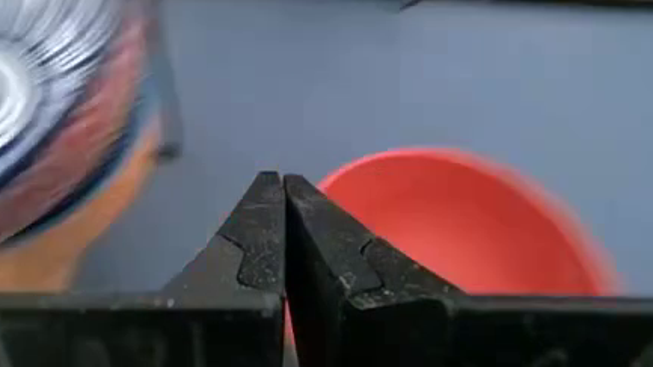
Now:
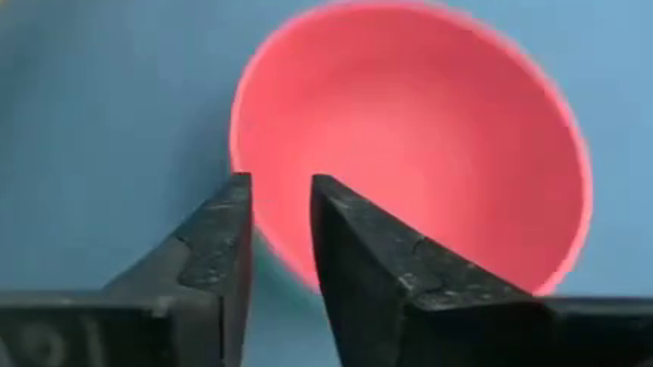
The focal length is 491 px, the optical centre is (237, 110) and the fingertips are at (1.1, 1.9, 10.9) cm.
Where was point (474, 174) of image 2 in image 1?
[503, 280]
